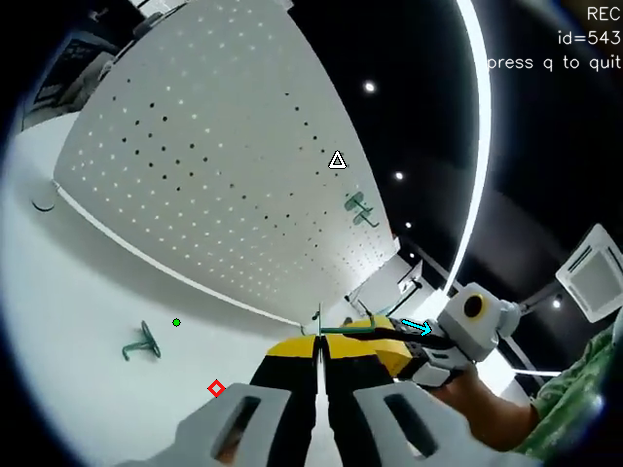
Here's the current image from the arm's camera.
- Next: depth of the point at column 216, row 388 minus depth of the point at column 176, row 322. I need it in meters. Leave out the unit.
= -0.031
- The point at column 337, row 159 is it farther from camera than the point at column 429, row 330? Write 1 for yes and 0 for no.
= 1
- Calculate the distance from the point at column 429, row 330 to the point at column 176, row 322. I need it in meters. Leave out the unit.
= 0.312
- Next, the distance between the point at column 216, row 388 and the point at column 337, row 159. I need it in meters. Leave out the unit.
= 0.372
